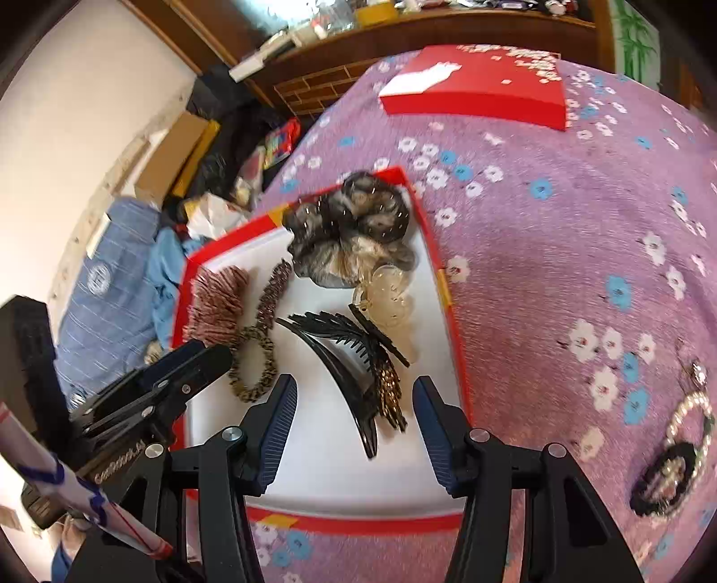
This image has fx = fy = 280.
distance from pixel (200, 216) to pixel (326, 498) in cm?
81 centimeters
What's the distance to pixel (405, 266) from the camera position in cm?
19 centimeters
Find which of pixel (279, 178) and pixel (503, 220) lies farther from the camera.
pixel (279, 178)
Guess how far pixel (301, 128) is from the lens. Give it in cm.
78 centimeters
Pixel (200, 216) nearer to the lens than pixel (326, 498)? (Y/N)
N
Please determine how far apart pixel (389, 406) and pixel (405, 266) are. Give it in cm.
10 centimeters
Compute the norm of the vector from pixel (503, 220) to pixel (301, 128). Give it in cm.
86 centimeters
